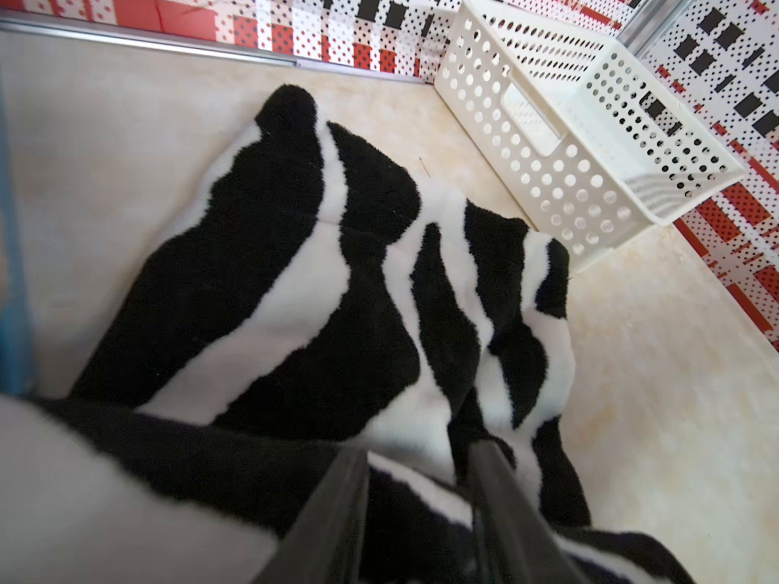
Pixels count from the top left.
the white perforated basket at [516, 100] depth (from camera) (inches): 11.7
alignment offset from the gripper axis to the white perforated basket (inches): 3.4 to the right, 2.8 up
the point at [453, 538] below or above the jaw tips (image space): below
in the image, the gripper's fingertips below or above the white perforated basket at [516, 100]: below
